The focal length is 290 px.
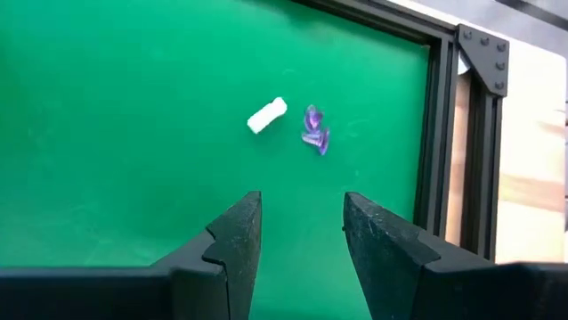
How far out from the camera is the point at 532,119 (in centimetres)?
30.3

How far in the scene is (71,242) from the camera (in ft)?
0.64

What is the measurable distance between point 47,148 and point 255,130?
0.14m

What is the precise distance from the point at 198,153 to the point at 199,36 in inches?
3.74

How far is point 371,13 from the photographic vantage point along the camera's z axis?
0.25 metres

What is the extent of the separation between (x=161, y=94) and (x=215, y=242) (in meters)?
0.18

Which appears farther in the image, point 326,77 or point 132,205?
point 326,77

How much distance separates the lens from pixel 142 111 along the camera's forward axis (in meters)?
0.22

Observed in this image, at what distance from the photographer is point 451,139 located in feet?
0.84

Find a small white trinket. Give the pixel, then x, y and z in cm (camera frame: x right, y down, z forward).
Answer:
(265,116), at (-1.4, -3.4, 23.0)

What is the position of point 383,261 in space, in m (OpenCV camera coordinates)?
(0.026, 0.026, 0.075)

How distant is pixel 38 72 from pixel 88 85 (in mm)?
33

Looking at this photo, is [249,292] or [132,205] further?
[132,205]

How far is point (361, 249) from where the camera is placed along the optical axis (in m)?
0.09

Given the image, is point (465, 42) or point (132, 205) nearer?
point (132, 205)

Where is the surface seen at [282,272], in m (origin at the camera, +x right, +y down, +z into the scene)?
(-0.001, 0.087, 0.226)

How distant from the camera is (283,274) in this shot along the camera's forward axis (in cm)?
22.6

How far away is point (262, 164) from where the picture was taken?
0.23 metres
